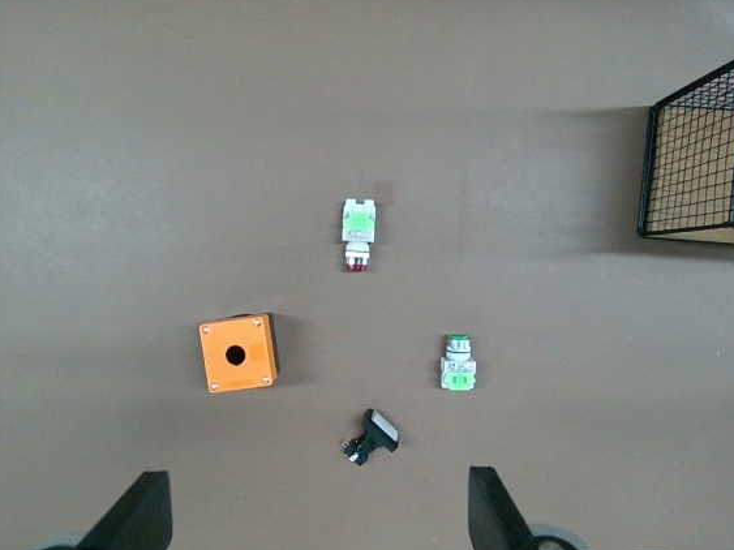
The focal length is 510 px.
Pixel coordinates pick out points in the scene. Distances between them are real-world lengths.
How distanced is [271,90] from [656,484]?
67.4cm

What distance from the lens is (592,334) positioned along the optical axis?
0.618m

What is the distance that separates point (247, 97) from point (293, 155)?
89 mm

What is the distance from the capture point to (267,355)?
0.550 meters

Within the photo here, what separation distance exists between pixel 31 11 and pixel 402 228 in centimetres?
51.1

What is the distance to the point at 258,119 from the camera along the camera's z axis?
604mm

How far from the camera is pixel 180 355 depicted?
608 millimetres

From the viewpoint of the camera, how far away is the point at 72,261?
0.603 metres

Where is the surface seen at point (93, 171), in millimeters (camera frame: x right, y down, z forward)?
(-330, -125, 601)

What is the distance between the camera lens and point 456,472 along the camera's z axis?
24.34 inches

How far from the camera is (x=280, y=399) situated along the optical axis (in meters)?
0.612

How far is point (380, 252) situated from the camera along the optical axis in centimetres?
61.1

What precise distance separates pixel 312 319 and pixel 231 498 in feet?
0.805

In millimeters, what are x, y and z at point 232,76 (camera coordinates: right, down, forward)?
(-160, -237, 602)

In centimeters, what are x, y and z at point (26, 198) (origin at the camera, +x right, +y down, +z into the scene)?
(-41.2, -9.3, 60.0)

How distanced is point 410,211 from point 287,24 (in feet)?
0.871

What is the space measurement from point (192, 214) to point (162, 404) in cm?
23.6

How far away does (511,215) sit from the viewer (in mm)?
614
